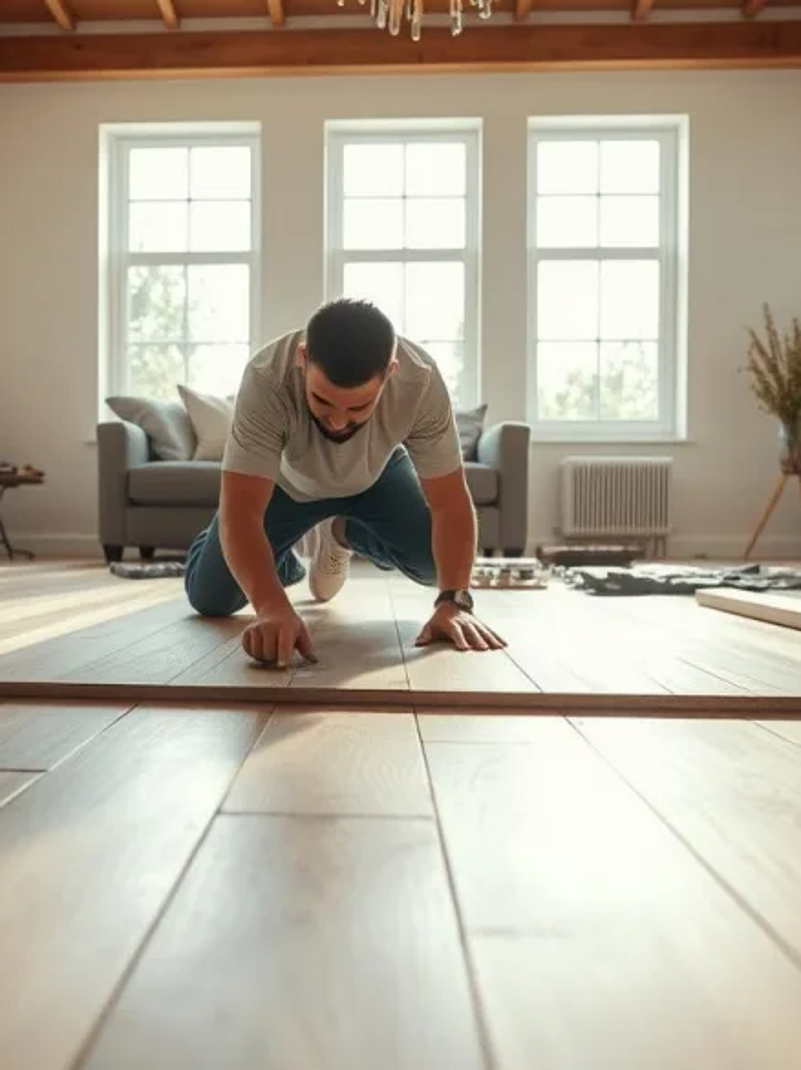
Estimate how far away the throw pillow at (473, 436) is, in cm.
631.2
